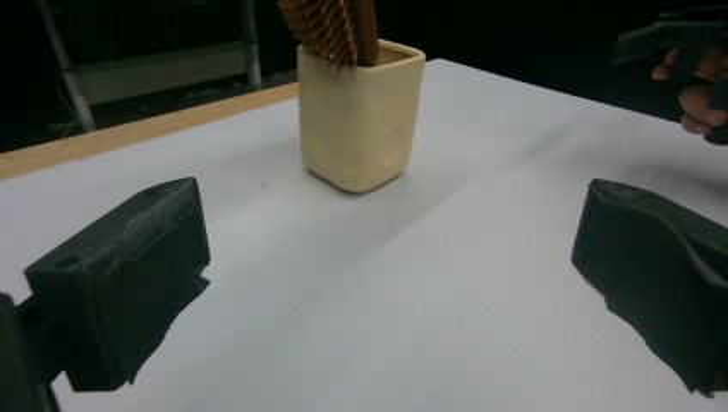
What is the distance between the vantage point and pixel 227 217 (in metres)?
0.291

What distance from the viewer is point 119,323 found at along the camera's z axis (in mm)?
61

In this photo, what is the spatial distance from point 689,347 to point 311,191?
0.943 ft

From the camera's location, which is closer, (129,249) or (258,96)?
(129,249)

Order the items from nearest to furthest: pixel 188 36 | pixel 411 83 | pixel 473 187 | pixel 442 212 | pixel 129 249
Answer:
pixel 129 249 < pixel 411 83 < pixel 442 212 < pixel 473 187 < pixel 188 36

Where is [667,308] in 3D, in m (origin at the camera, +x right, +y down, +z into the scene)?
(0.054, 0.018, 0.065)

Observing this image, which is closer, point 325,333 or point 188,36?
point 325,333

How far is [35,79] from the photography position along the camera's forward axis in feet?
4.339

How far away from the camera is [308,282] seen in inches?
9.57

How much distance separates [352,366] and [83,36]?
72.88 inches

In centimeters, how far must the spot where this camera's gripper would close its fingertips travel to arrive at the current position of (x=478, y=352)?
14.8

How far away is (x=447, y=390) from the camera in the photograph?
0.627 feet

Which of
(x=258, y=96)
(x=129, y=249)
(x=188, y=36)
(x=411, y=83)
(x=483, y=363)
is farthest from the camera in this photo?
(x=188, y=36)

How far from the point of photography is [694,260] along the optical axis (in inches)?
2.38

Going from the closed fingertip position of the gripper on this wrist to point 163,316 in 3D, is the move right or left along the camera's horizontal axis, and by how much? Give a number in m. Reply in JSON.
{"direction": "left", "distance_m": 0.043}

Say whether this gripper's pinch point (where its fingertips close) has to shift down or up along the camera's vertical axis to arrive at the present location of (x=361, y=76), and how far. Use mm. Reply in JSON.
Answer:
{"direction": "up", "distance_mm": 86}

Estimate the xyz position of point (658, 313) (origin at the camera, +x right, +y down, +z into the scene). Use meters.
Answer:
(0.053, 0.019, 0.067)

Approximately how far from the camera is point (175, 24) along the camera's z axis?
1.662 m

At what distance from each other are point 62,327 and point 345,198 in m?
0.270

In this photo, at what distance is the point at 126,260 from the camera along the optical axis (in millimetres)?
63

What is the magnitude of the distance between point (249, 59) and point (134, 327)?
6.233 ft

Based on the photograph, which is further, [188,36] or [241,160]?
[188,36]

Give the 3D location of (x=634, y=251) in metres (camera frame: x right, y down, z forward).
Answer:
(0.052, 0.009, 0.071)

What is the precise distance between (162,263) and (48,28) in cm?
163.7

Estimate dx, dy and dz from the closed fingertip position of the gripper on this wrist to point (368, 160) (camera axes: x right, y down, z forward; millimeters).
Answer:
(-1, -32, 193)

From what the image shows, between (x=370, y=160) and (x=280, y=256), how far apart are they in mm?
104

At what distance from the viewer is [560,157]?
0.412 m
